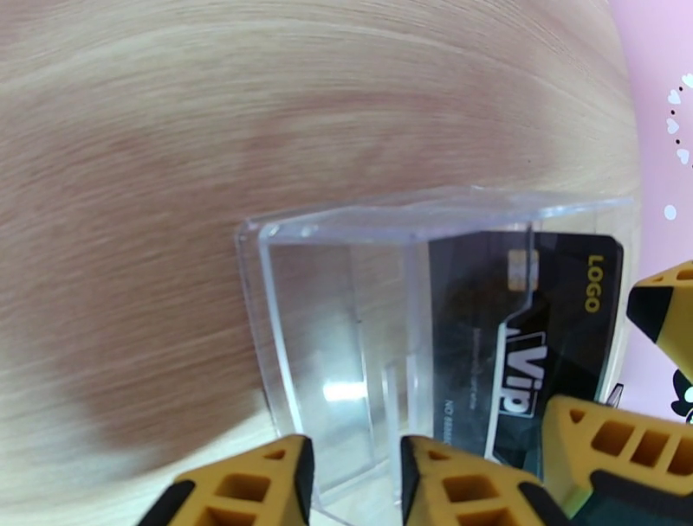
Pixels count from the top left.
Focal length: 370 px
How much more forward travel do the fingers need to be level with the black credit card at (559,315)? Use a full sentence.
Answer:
For the fingertips to be even with the black credit card at (559,315), the arm must advance 1.3 centimetres.
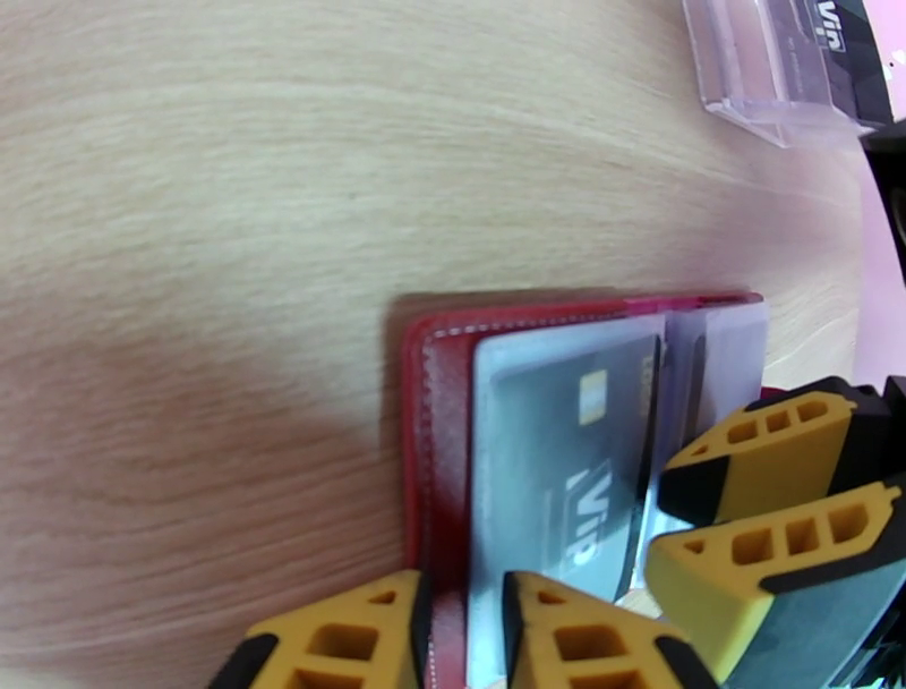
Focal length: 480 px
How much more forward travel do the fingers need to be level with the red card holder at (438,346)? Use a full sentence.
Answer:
For the fingertips to be even with the red card holder at (438,346), the arm must advance 1.5 centimetres.
